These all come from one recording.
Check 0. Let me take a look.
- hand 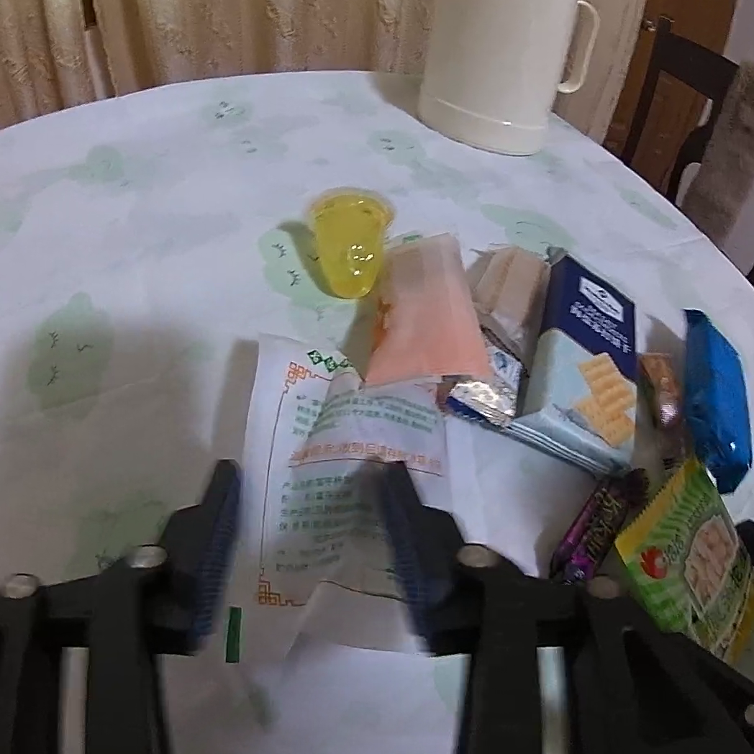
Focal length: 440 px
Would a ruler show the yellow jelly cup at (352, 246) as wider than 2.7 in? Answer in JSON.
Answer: {"estimate": false}
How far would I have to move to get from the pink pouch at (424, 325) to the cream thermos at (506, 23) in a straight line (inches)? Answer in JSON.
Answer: {"estimate_in": 10.7}
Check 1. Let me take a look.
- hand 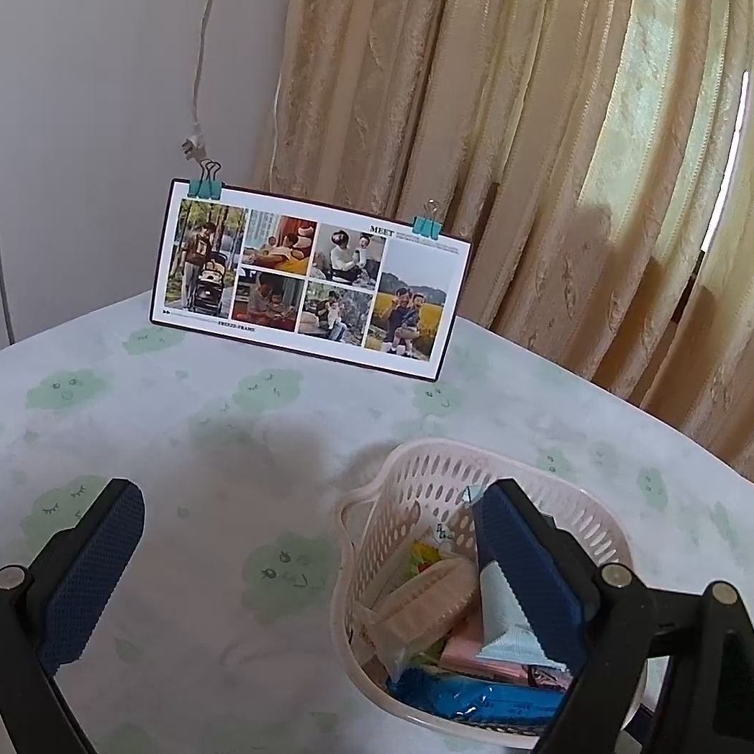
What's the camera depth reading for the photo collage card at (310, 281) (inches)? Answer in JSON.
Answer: {"estimate_in": 15.9}
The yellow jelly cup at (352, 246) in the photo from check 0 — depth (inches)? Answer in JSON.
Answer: {"estimate_in": 7.8}
